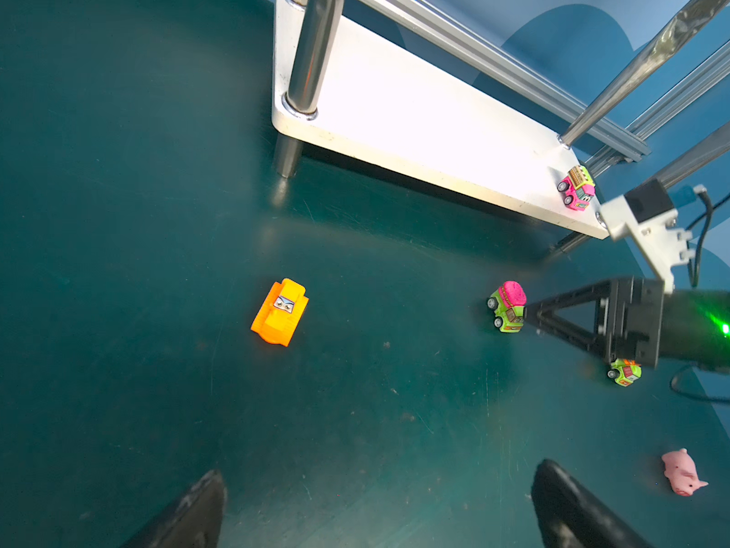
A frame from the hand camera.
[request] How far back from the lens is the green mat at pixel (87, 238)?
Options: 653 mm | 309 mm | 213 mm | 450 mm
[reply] 213 mm
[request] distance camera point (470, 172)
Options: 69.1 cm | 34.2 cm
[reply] 34.2 cm
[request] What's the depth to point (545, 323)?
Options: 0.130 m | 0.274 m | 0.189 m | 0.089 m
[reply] 0.274 m
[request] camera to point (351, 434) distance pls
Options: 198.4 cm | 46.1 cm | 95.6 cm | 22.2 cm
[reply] 22.2 cm
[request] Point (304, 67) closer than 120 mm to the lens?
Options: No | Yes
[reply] No
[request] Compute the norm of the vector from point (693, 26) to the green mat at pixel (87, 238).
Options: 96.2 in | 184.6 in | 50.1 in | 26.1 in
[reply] 26.1 in
